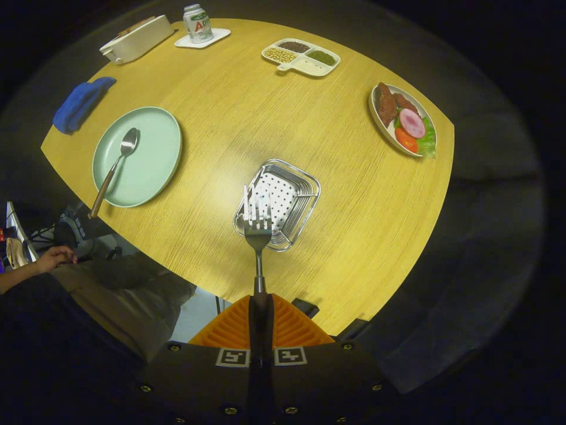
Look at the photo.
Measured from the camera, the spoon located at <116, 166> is 25cm away.
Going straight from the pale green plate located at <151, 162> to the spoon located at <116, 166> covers 8cm.
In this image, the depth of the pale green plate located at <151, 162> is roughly 27cm.
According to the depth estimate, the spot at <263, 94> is 30cm from the camera.
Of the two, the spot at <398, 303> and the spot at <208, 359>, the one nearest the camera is the spot at <208, 359>.
